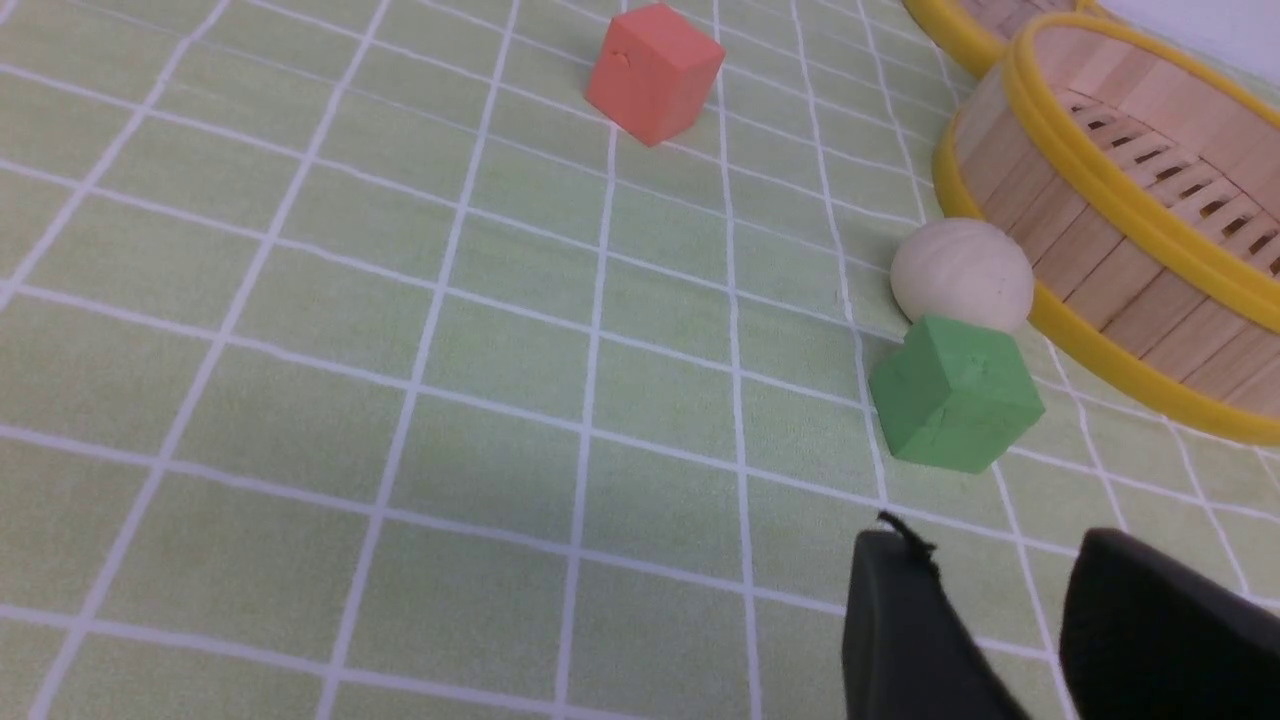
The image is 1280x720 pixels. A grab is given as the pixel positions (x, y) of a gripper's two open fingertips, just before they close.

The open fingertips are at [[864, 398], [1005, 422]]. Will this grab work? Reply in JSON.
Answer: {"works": true}

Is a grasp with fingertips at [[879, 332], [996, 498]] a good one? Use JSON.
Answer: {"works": true}

